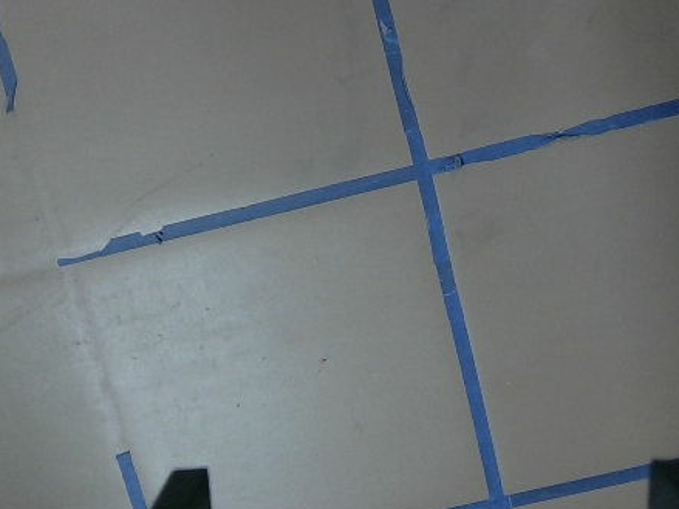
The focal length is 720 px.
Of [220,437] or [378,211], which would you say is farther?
[220,437]

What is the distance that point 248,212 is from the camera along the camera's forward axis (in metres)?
0.48

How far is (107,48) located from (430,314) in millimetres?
271

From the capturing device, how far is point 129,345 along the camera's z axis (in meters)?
0.50

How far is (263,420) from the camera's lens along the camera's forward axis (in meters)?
0.50

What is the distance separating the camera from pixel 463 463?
1.647 feet

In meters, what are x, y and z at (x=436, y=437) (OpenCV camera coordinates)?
(0.067, 0.126, 0.499)

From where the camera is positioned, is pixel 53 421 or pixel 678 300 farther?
pixel 53 421

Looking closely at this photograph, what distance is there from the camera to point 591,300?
474 millimetres

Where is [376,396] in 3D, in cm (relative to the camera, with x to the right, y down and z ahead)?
(2.6, 9.7, 49.6)

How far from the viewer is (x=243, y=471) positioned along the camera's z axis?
0.51 metres

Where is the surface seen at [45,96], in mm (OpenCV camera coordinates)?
(-189, -102, 468)

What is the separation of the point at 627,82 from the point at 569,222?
0.312 ft

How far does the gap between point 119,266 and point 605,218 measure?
32.2cm

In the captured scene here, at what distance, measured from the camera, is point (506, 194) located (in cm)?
46.3

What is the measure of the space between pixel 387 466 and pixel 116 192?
261 mm

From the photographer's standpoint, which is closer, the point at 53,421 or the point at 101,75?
the point at 101,75

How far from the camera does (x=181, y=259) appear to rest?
485 mm

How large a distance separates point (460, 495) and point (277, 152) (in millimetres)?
269

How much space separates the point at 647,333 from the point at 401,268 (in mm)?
170

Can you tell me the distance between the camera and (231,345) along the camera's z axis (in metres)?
0.49
